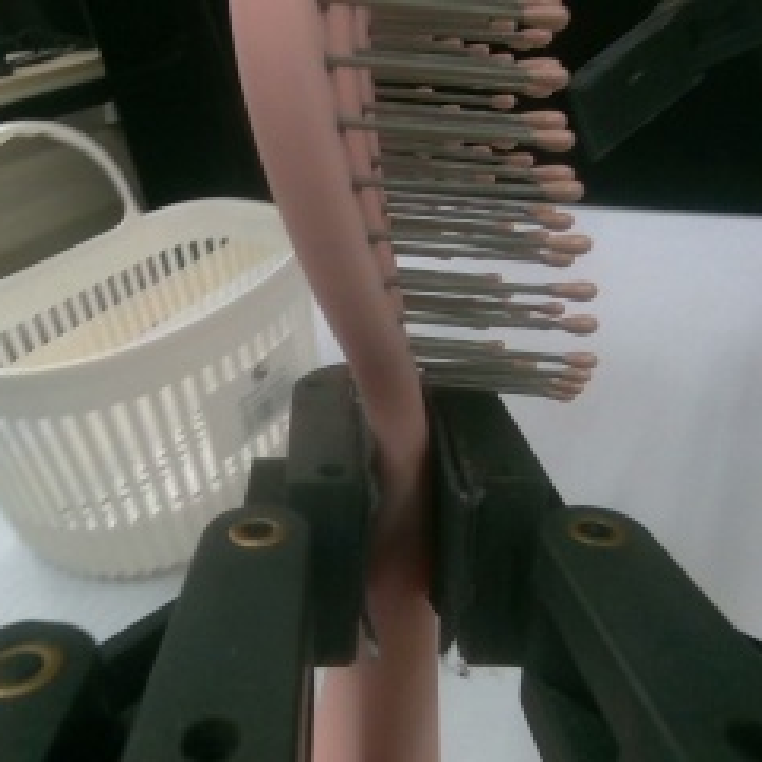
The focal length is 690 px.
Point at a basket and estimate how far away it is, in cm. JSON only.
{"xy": [112, 363], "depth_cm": 21.2}
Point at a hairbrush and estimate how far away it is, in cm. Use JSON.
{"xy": [341, 122], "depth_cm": 7.2}
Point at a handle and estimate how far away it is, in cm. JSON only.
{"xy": [1, 134], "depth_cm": 26.5}
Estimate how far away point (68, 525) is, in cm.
25.0
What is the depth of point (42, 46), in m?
1.743
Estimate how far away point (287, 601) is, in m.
0.061
